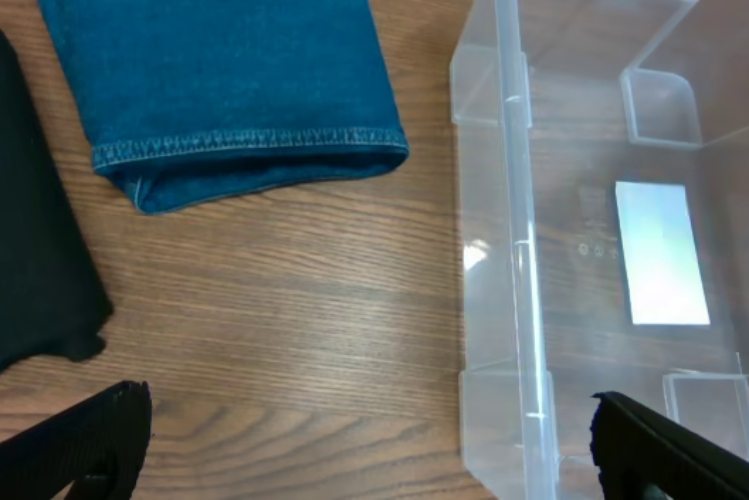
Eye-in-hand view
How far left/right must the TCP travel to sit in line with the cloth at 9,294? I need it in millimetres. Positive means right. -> -213
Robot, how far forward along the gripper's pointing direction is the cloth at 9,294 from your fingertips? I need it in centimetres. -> 15.8
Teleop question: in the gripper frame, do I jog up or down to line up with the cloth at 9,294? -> down
